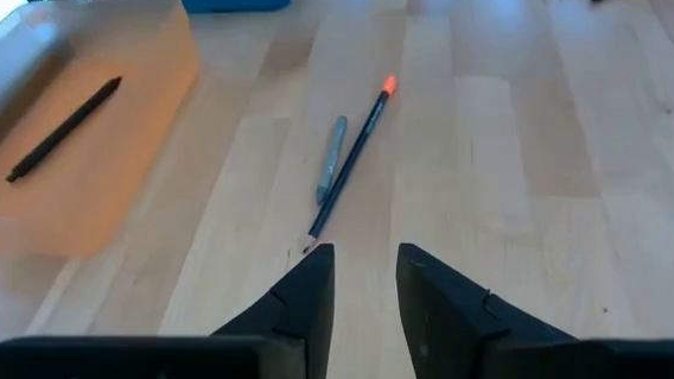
the point at (70, 125) depth value: 0.364 m.
the point at (325, 23) depth (from camera): 0.435 m.
the point at (402, 194) depth estimate: 0.284 m.
the point at (97, 39) z-depth: 0.417 m.
estimated depth of the point at (368, 247): 0.260 m.
